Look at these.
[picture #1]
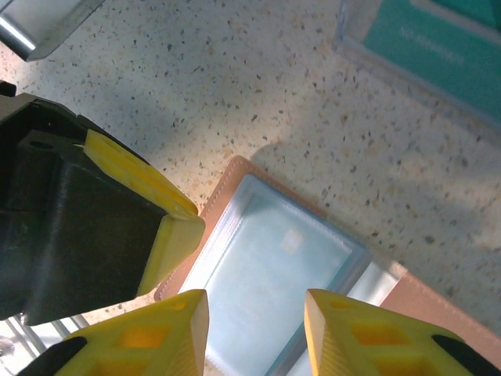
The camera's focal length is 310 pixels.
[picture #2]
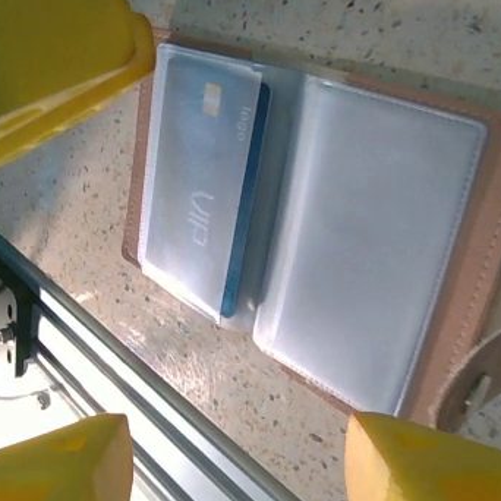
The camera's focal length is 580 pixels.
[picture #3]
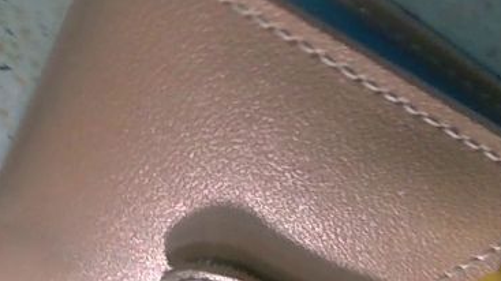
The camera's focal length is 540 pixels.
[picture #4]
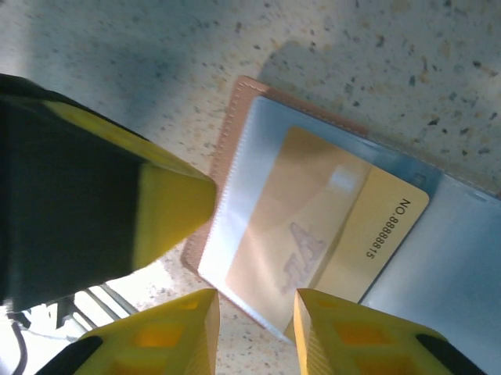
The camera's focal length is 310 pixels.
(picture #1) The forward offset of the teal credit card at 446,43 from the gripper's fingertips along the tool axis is 6cm.
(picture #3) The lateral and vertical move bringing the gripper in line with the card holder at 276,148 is 1cm to the right and 3cm up.
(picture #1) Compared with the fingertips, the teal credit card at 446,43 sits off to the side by 7cm to the right.
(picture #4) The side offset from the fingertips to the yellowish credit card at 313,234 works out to 2cm to the right.
